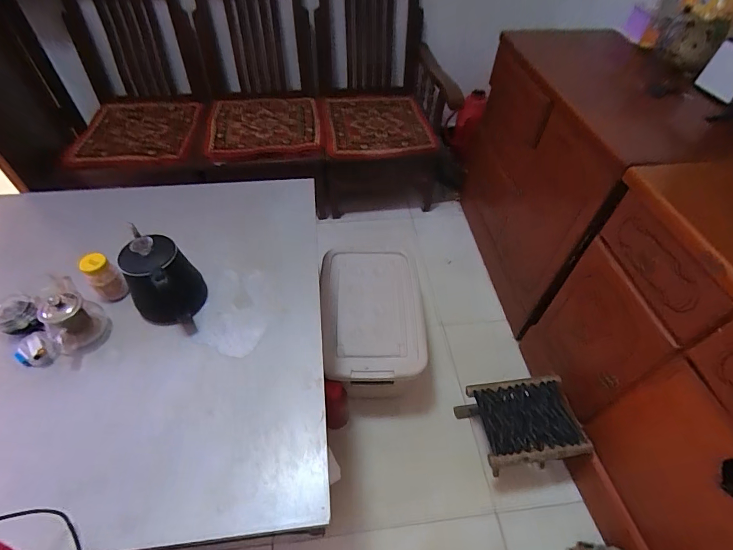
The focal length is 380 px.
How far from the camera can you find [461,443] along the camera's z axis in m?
1.114

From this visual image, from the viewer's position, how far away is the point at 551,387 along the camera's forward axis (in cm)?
104.9

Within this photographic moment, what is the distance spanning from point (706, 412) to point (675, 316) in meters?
0.375

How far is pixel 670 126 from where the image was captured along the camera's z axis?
1.117 m

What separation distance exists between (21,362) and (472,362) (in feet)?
3.755

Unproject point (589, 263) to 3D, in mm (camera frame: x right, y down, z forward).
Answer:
(567, -28, 959)

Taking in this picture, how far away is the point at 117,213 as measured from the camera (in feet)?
3.181

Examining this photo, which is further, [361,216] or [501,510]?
[361,216]

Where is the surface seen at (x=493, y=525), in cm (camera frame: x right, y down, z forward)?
(33.2, 65.5, 98.4)

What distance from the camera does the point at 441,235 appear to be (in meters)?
1.599

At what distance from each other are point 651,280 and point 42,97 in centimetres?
234.7

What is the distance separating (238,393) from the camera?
2.297 ft

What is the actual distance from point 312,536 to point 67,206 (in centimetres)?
107.9

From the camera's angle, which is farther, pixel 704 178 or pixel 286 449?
pixel 704 178

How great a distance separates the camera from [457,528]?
0.986m

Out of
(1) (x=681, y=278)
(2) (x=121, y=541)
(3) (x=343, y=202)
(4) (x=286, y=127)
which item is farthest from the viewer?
(3) (x=343, y=202)

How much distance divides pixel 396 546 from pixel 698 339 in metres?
0.826

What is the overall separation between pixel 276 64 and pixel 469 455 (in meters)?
1.660

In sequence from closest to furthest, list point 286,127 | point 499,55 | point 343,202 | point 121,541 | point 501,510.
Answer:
point 121,541 < point 501,510 < point 499,55 < point 286,127 < point 343,202

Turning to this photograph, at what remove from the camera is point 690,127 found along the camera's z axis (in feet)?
3.570

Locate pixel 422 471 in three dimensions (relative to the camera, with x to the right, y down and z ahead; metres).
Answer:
(0.160, 0.558, 1.071)

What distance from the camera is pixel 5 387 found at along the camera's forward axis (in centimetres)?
69.0

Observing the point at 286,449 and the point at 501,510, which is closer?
the point at 286,449
